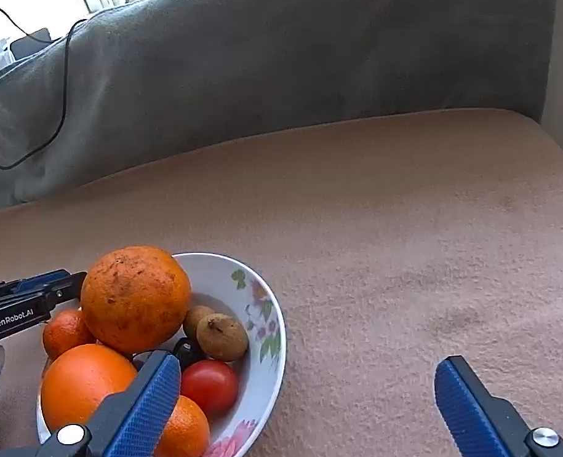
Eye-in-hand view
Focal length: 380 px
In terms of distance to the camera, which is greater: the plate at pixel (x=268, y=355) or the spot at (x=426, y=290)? The spot at (x=426, y=290).
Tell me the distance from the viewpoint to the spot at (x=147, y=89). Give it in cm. About 34.3 cm.
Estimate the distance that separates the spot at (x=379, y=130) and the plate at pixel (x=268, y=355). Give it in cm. About 25.3 cm.
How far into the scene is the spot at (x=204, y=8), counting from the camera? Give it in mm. About 296 mm.
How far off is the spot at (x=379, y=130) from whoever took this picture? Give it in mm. About 356 mm.
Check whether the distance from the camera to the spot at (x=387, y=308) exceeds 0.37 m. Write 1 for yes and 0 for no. 0
